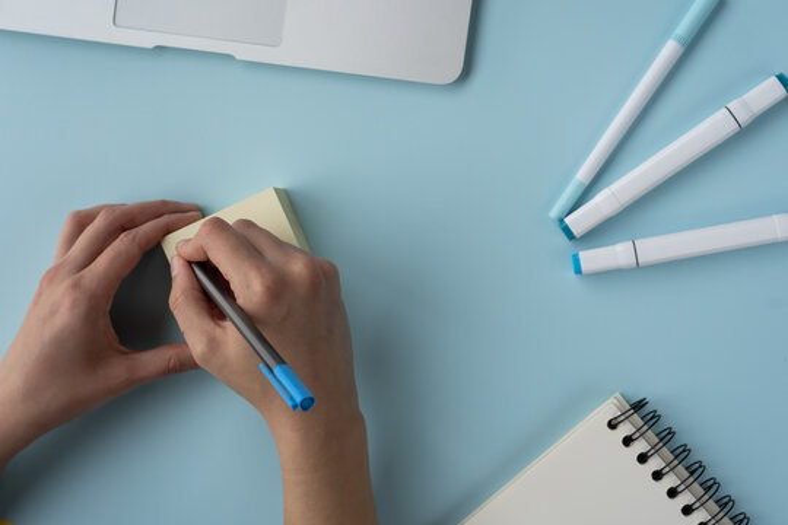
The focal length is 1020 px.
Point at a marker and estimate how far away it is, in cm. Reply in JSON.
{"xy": [257, 343], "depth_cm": 57.4}
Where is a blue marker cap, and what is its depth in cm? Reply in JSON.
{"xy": [289, 387], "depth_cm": 54.3}
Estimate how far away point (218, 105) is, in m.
0.703
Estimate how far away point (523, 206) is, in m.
0.703
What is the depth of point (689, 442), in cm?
70.0
